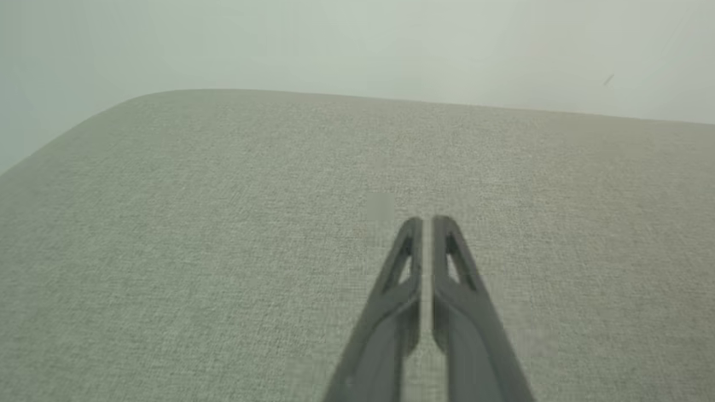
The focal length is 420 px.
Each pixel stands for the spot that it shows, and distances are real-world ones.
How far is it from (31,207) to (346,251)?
22.5cm

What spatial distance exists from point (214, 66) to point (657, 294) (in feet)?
2.09

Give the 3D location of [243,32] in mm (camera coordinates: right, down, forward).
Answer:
(-159, -239, 620)

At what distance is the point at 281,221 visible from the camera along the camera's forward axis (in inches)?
10.46

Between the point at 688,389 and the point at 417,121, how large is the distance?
0.29 m

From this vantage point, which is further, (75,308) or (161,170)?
(161,170)

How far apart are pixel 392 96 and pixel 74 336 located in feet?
1.69

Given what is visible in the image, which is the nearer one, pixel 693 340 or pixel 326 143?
pixel 693 340

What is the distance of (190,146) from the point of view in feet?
1.17

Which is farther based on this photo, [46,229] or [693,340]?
[46,229]

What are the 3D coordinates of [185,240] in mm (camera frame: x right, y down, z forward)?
(-100, 23, 259)

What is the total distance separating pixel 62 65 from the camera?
688mm

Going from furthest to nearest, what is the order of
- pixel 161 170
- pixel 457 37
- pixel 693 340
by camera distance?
pixel 457 37 > pixel 161 170 > pixel 693 340

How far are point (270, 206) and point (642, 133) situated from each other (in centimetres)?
36.0

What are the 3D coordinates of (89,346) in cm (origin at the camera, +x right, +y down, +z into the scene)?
(-12.5, 6.9, 20.7)

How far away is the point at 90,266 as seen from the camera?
0.25 meters

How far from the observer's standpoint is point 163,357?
0.652 ft

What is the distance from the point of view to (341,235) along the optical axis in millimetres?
251

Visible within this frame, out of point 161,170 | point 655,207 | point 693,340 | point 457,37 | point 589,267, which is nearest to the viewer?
point 693,340

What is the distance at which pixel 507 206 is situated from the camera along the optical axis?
0.26 m

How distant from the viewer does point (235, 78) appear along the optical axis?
2.159ft

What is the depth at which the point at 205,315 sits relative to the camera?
0.21 m

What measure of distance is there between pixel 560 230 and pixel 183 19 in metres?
0.60
